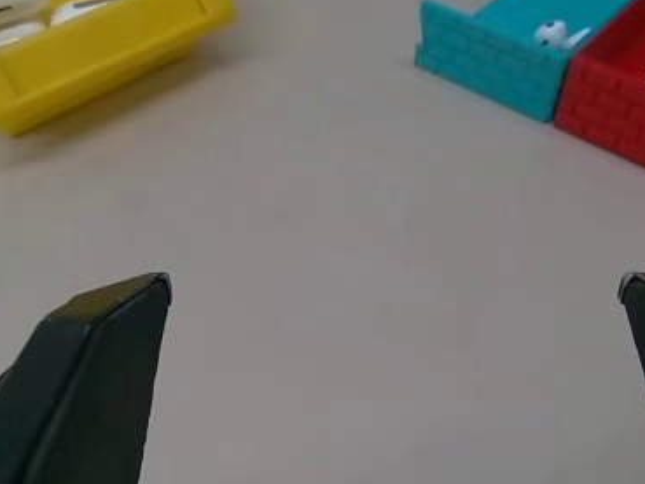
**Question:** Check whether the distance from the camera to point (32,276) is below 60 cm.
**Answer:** yes

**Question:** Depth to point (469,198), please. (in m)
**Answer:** The depth is 0.261 m.

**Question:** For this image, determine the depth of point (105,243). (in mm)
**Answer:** About 247 mm from the camera.

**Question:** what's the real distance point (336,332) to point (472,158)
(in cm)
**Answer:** Straight line: 10.1 cm.

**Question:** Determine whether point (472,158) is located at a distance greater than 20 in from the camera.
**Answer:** no

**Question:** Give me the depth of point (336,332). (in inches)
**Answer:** About 8.7 in.

